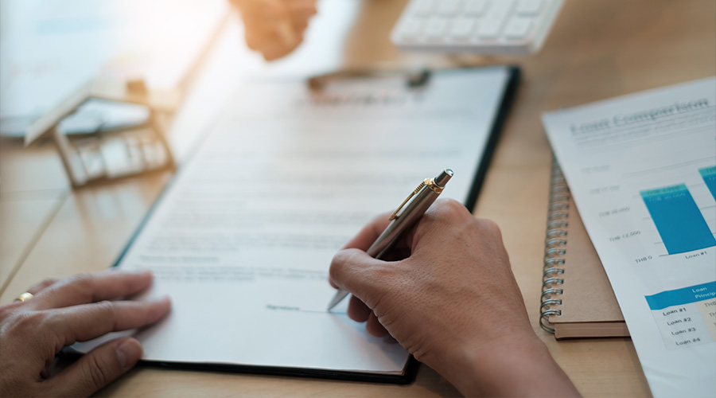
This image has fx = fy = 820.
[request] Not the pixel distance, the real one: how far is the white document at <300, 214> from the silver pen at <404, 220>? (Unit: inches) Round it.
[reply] My estimate is 6 in.
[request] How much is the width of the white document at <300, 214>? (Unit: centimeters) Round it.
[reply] Just about 24 cm.
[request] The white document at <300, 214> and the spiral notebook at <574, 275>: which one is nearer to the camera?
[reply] Looks like the spiral notebook.
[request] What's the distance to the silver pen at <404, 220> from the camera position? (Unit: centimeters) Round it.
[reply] Depth: 51 cm.
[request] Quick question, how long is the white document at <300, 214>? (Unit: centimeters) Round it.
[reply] I'd say 36 cm.
